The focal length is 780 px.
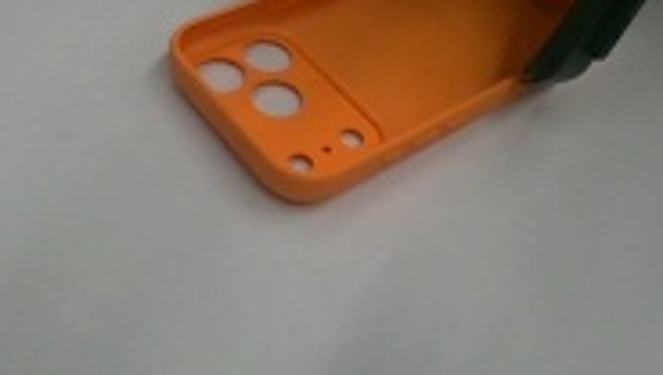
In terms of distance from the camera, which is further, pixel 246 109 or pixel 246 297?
pixel 246 109

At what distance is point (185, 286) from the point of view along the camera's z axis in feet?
0.685

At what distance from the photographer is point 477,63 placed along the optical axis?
28.0cm

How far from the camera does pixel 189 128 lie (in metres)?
0.242

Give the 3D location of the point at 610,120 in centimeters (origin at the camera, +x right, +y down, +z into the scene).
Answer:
(9.6, -2.3, 27.6)

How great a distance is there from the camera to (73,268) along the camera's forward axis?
0.206 metres

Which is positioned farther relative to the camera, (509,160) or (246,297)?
(509,160)

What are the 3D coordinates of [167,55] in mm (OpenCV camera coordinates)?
(-56, -44, 260)

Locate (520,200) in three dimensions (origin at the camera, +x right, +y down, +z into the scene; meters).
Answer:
(0.058, 0.004, 0.247)

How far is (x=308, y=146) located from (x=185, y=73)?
0.149 feet

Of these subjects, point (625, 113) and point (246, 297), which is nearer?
point (246, 297)

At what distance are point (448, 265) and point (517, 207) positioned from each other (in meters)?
0.033

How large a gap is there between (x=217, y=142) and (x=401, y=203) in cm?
5.9

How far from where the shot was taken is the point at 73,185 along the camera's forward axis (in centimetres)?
22.2

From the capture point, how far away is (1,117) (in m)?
0.233

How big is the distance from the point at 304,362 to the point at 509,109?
0.394ft

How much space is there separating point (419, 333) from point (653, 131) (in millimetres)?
123

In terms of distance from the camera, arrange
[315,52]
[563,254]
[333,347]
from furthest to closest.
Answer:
[315,52]
[563,254]
[333,347]

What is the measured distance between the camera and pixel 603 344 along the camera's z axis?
0.220 metres

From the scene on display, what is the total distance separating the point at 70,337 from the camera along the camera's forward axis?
0.638 ft

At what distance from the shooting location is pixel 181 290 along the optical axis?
0.208 meters

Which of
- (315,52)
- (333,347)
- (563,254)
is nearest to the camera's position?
(333,347)
